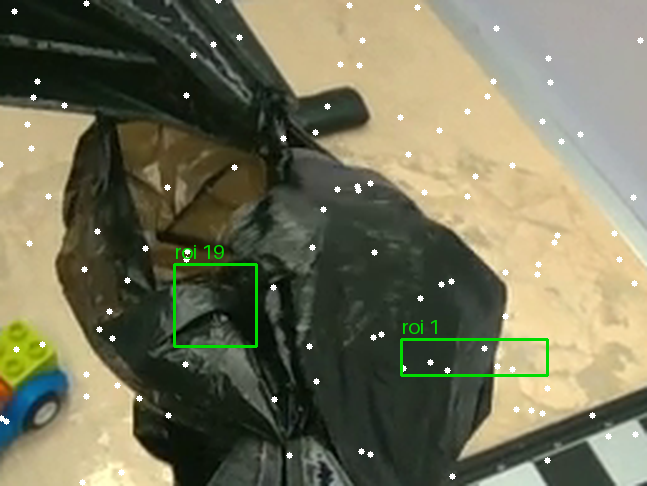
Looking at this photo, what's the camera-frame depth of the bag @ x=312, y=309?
Around 14.5 cm.

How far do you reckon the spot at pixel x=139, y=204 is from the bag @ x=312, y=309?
The distance is about 7.3 cm.

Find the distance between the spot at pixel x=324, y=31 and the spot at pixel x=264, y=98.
About 57.6 cm.

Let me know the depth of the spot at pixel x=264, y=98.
That's 22.1 cm.

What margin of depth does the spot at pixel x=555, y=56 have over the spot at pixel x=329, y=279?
The spot at pixel x=555, y=56 is 60.7 cm farther back.

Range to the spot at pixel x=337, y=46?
Around 77.3 cm.

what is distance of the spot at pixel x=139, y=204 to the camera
Around 20.5 cm.

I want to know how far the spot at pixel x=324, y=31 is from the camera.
I'd say 78.2 cm.

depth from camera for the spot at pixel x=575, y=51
73.4 cm from the camera.

